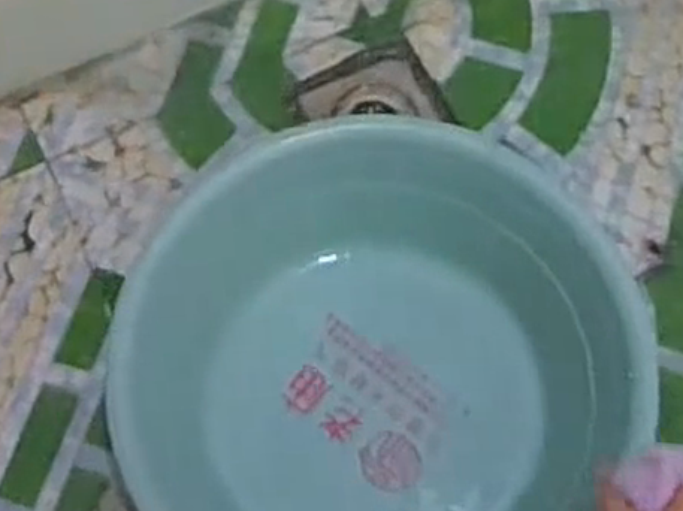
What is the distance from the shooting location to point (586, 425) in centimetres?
77.6

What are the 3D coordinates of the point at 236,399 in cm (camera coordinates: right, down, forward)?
(-7.7, 10.5, 79.3)

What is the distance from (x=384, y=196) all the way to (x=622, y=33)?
0.286 meters

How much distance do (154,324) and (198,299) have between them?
0.184 feet

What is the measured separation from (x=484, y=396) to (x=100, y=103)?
401mm

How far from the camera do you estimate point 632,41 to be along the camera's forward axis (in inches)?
36.71

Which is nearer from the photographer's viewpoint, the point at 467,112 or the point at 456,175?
the point at 456,175

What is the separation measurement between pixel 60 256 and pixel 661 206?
0.479 meters

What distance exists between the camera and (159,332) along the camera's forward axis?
0.730 metres

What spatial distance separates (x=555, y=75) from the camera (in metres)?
0.921

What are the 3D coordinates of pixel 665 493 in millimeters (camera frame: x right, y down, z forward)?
(173, 127, 578)

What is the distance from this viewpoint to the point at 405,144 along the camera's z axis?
2.565ft

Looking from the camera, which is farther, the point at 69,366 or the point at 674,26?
the point at 674,26

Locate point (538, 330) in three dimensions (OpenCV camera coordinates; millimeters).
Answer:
(147, 56, 813)

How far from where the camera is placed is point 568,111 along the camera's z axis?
2.993 feet

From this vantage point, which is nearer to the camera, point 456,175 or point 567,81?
point 456,175

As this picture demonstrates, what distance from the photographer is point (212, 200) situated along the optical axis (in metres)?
0.761

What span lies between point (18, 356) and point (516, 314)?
0.378 meters

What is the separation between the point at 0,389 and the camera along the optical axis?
81.5 centimetres

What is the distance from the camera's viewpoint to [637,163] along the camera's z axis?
35.19 inches

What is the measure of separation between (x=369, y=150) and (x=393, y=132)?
22 millimetres
